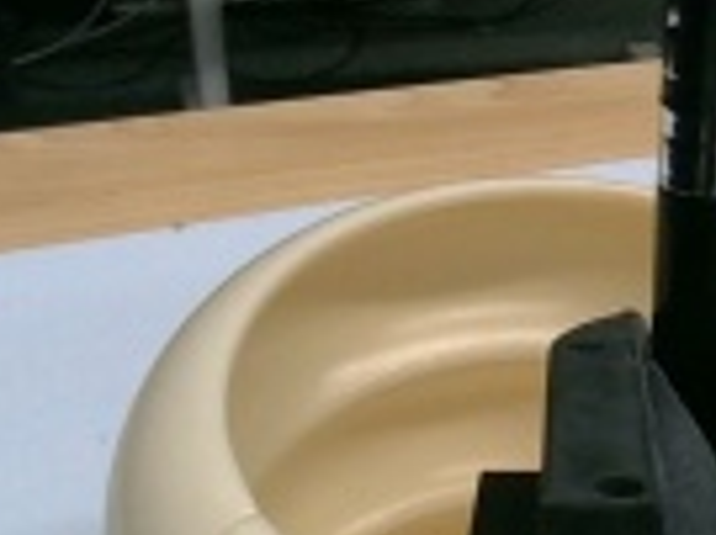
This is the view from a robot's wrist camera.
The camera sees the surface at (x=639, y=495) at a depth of 7.8cm.
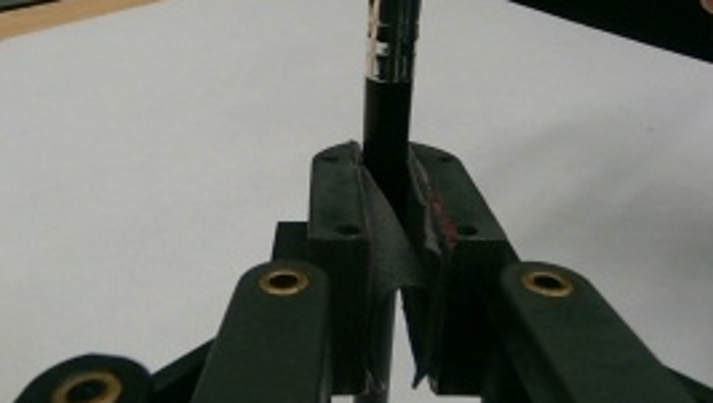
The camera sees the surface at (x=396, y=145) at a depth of 8.8cm.
